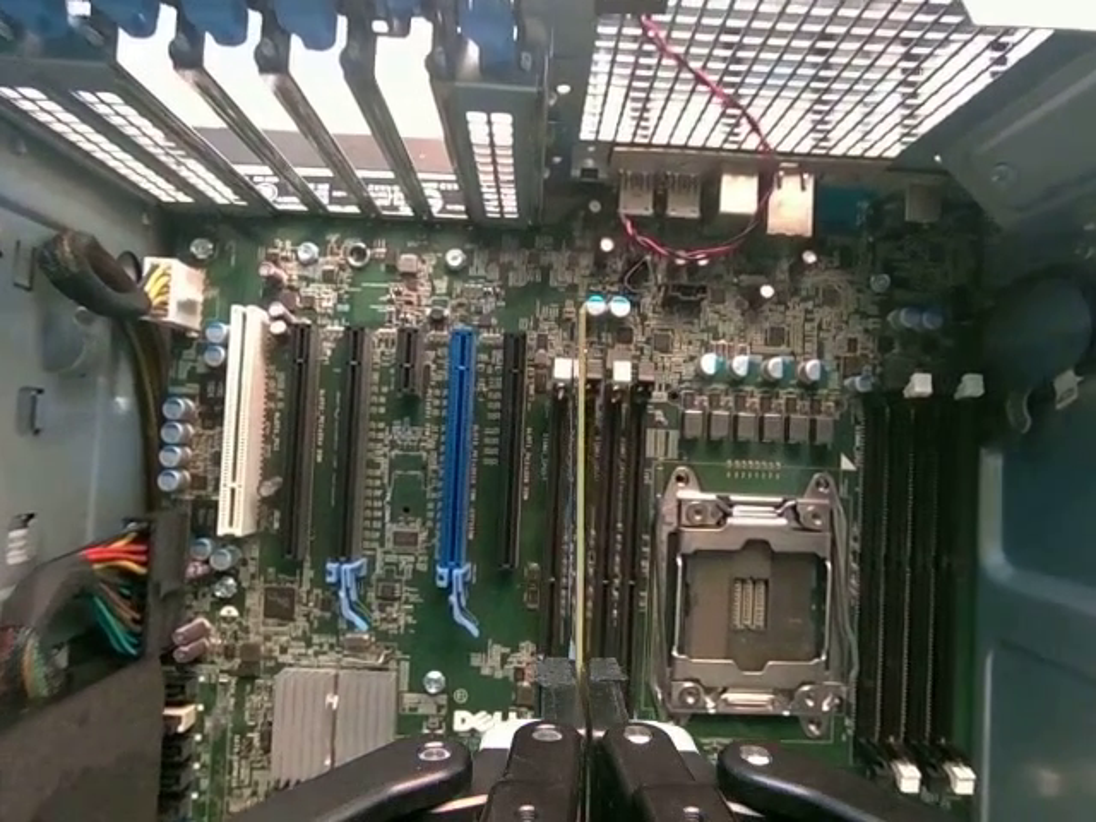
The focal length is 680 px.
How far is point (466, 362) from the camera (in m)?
0.259
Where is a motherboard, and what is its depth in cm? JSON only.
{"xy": [466, 454], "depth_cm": 25.7}
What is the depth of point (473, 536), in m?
0.263
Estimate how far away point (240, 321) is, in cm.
25.2
